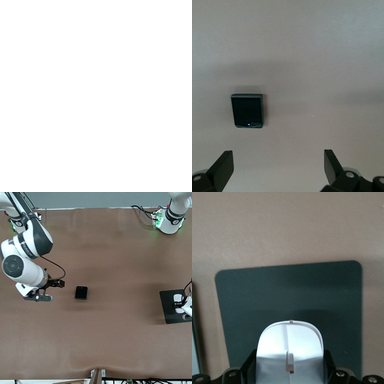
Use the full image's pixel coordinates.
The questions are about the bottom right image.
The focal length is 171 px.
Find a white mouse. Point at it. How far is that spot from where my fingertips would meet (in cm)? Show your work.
Where the fingertips would meet: pixel (290, 364), depth ≈ 16.4 cm
White mouse: pixel (289, 355), depth ≈ 13.9 cm
Forward = object depth - fingertip depth = 13.9 - 16.4 = -2.5 cm
Right of the fingertips ≈ 0.0 cm
Down from the fingertips ≈ -1.7 cm
Straight-line distance = sqrt(forward^2 + right^2 + down^2) = sqrt((-2.5)^2 + 0.0^2 + (-1.7)^2) = 3.0 cm
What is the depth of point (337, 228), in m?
0.179
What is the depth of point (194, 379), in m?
0.105
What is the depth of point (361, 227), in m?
0.179
